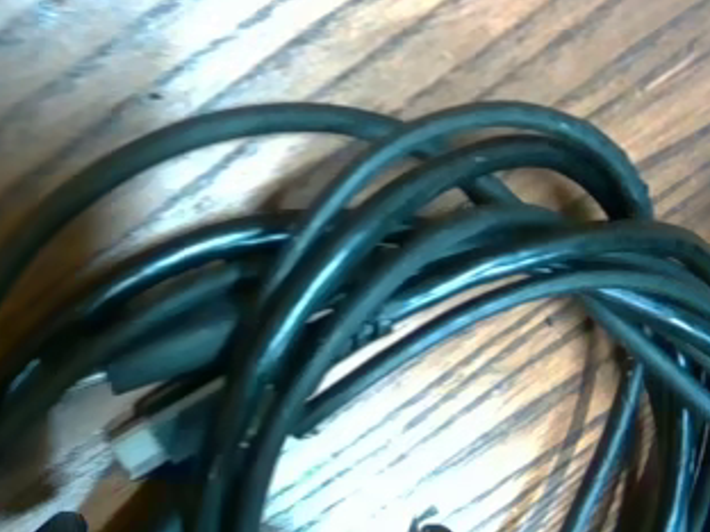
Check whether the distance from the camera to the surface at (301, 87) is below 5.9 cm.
No.
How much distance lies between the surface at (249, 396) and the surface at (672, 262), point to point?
About 7.5 cm, straight-line.
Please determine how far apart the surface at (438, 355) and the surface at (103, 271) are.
About 5.7 cm apart.
